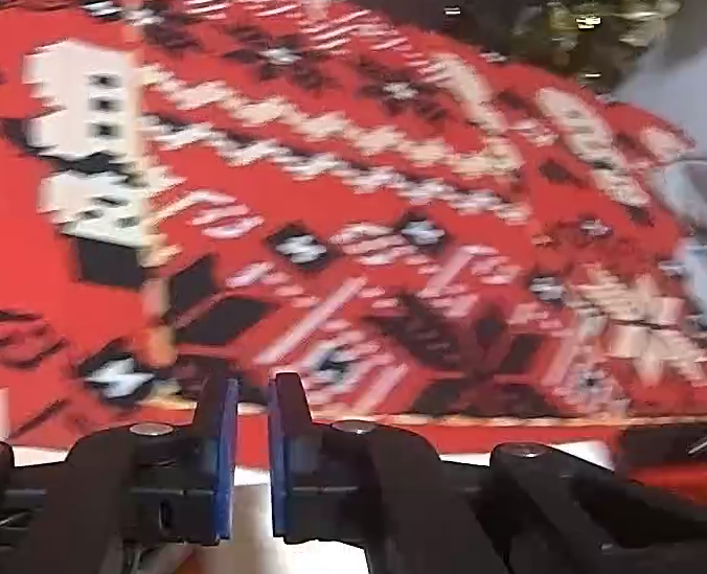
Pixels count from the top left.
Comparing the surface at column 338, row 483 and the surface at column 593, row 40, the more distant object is the surface at column 593, row 40.
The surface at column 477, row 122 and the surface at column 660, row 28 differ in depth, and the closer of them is the surface at column 477, row 122.
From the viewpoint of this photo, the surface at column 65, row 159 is 11 inches away.
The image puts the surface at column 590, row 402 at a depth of 14 inches.
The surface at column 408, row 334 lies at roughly 13 inches from the camera.
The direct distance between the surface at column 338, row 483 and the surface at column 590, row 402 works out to 11 inches.
